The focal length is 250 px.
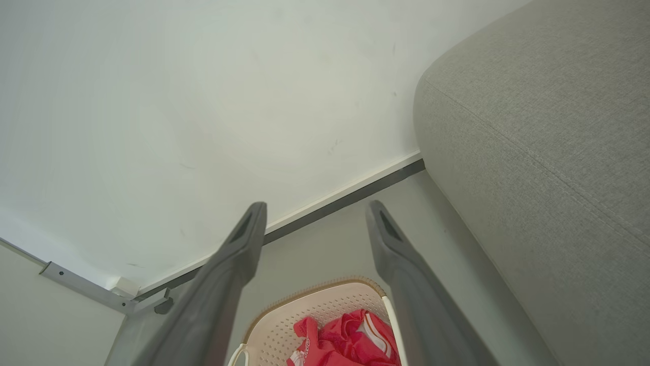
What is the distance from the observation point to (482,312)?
0.409m

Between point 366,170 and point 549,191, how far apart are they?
488mm

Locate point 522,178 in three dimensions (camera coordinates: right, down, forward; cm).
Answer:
(19.0, -0.3, 23.5)

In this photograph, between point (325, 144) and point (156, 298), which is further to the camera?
point (156, 298)

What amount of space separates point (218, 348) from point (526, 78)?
1.176 feet

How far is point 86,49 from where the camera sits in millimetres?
463

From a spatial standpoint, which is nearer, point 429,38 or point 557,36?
point 557,36

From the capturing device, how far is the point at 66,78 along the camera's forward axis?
0.488 meters

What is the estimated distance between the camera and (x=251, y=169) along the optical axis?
2.140 ft

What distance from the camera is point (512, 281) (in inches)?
12.64

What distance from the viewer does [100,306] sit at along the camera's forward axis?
74.4 cm

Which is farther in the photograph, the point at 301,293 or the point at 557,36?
the point at 301,293

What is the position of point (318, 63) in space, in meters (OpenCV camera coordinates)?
(-0.013, -0.248, 0.522)

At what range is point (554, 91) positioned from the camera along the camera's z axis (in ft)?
0.771

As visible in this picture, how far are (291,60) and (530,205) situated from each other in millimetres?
473

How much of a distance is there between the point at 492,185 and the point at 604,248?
0.114 meters

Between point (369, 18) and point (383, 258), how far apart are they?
52.9 centimetres

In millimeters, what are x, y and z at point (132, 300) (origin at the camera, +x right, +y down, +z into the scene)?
(-656, 407, 824)

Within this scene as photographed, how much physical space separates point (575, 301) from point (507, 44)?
0.306m

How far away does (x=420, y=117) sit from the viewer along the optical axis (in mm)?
441

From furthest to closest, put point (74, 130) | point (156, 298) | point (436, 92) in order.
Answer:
point (156, 298), point (74, 130), point (436, 92)

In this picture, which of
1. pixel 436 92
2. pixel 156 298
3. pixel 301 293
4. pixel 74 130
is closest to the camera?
pixel 436 92

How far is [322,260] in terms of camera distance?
2.165ft
